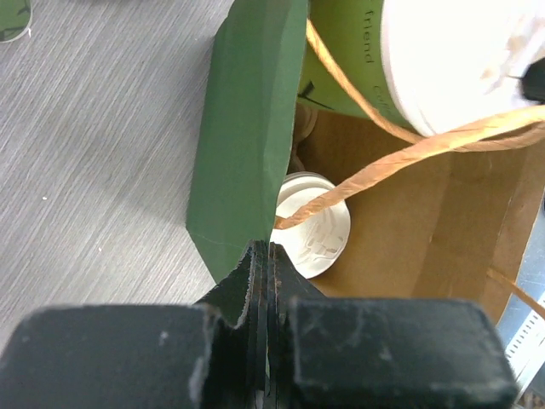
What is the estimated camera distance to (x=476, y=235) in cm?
18.6

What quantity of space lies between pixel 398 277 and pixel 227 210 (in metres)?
0.12

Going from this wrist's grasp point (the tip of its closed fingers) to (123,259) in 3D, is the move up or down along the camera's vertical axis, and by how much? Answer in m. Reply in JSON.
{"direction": "down", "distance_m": 0.040}

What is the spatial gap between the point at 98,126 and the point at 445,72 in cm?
31.6

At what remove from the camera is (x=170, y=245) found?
0.38 m

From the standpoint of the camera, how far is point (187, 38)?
0.34m

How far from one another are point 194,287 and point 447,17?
14.23 inches

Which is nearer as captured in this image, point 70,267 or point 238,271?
point 238,271

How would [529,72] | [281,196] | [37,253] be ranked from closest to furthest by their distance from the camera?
1. [529,72]
2. [281,196]
3. [37,253]

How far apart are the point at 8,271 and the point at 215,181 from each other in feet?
0.83

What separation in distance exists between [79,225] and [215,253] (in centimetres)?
19.7

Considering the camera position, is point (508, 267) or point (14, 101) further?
point (14, 101)

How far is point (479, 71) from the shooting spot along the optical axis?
124 millimetres

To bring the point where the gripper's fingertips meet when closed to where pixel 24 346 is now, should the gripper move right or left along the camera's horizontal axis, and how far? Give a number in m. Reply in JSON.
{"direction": "left", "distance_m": 0.020}

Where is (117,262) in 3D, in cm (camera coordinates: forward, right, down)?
(36.2, -17.0, 6.2)

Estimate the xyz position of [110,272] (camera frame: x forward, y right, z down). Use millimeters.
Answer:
(362, -178, 72)

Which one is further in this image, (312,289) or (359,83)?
(359,83)

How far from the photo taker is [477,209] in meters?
0.19

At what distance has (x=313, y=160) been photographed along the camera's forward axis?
13.32 inches

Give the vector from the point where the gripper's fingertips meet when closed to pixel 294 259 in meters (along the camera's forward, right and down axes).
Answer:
(0.109, 0.019, 0.023)

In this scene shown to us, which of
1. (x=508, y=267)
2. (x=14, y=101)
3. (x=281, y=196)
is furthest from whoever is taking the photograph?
(x=14, y=101)

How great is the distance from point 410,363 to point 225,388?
26mm

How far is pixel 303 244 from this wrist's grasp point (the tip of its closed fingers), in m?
0.11

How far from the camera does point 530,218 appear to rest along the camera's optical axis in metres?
0.17

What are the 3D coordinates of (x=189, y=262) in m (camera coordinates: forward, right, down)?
(0.389, -0.097, 0.066)

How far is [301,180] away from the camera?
0.812 feet

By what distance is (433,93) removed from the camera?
122mm
